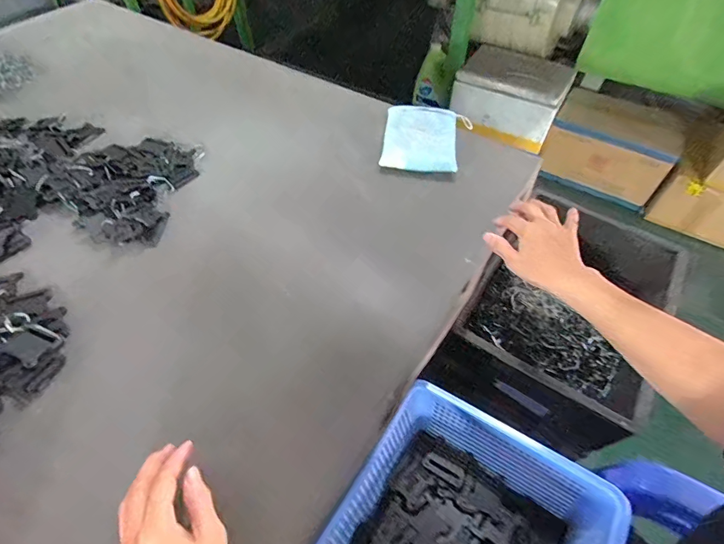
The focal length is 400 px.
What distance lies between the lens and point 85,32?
90.4 cm

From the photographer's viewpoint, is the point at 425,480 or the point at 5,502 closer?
the point at 5,502

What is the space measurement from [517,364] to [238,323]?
36.5 cm

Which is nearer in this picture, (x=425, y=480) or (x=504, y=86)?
(x=425, y=480)

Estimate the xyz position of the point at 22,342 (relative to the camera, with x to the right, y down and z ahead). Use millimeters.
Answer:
(-369, 77, 434)

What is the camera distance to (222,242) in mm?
531

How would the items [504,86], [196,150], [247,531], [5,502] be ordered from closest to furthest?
[5,502] < [247,531] < [196,150] < [504,86]

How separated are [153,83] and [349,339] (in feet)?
2.395

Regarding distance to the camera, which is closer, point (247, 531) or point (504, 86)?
point (247, 531)

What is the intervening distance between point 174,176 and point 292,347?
331 millimetres

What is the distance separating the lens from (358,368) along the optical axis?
0.542 meters

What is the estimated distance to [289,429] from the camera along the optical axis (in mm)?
509

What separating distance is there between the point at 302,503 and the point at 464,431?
0.210m

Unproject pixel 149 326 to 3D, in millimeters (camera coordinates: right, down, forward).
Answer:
(-260, 67, 490)

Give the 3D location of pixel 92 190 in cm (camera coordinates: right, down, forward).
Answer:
(-39.6, -12.0, 58.8)

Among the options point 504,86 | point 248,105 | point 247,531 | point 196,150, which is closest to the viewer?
point 247,531

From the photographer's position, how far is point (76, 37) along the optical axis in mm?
897

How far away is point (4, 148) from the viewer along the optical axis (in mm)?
609

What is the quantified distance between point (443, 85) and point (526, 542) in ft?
6.375

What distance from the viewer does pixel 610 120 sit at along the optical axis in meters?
1.727

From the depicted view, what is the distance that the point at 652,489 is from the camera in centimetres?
43.5

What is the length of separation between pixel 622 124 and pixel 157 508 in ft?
6.913

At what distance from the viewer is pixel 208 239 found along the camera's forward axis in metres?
0.530
